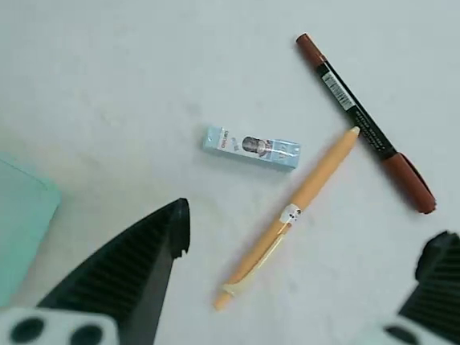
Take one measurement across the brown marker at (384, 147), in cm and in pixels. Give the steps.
Real size ≈ 13.0 cm
Opposite edges: (302, 33), (430, 211)
Size in the image = √((430 − 302)² + (211 − 33)²) = 219 px
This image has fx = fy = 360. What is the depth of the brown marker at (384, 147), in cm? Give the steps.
Distance = focal length × real size ÷ size in the image = 360 × 13.0 ÷ 219 = 21.4 cm
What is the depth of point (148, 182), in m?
0.217
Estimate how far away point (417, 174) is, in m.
0.214
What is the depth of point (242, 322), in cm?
20.5
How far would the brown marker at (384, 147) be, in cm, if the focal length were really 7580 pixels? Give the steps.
Distance = focal length × real size ÷ size in the image = 7580 × 13.0 ÷ 219 = 450.0 cm
